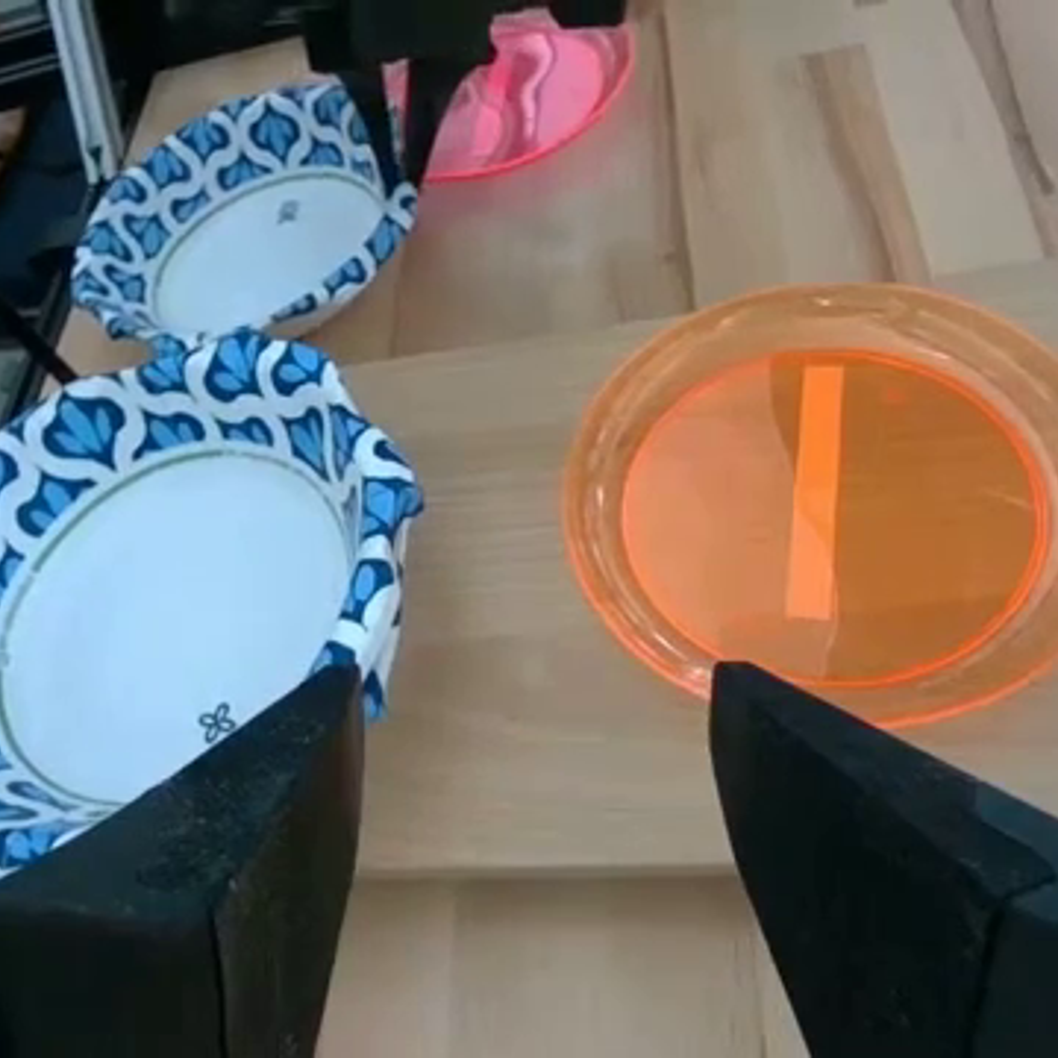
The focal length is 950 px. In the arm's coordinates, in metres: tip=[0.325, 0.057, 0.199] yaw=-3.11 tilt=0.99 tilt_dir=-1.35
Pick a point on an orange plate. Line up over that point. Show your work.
Orange plate: pixel (853, 515)
Going straight down, the gripper lands at: (689, 992)
Gap right in the picture ≈ 0.068 m
Gap up in the picture ≈ 0.120 m
Picture right, in the arm's axes = (cos(yaw), sin(yaw)) = (cos(-3.11), sin(-3.11)) = (-1.000, -0.032)
Picture up, in the arm's axes = (-sin(yaw), cos(yaw)) = (0.032, -1.000)
Move = gap right × picture right + gap up × picture up = 0.068 × (-1.000, -0.032) + 0.120 × (0.032, -1.000) = (-0.064, -0.122) m
New position = tip + move = (0.325, 0.057) + (-0.064, -0.122) = (0.261, -0.065) m
Distance to move = √((-0.064)² + (-0.122)²) = 0.138 m
Lined up before the move (within 0.02 m)? 0.138 ≥ 0.02, so no
